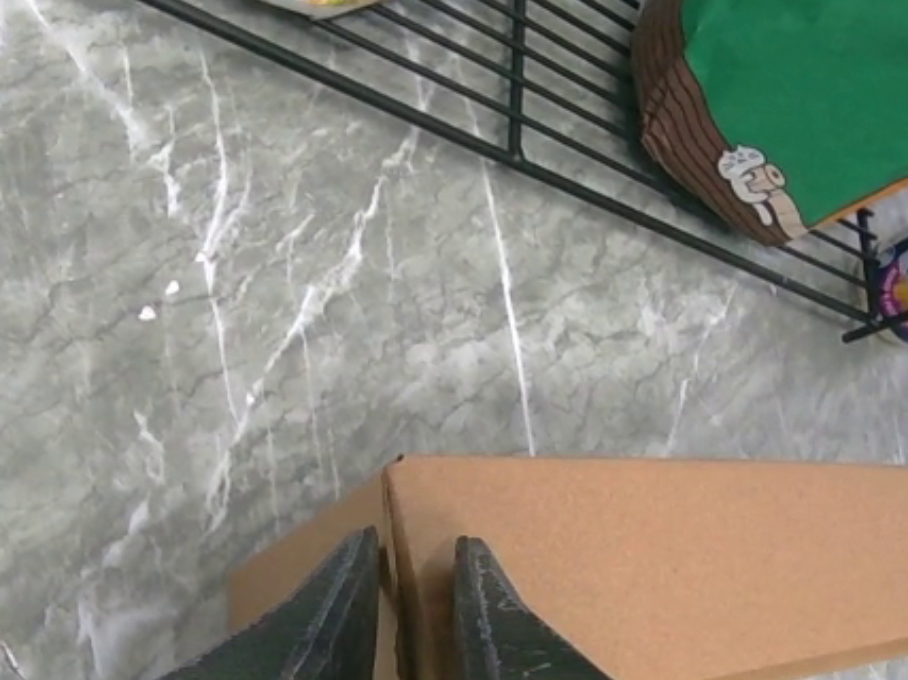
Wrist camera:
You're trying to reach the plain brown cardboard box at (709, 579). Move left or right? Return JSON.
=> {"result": "right"}
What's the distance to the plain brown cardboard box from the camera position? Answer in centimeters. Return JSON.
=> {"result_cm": 17.8}
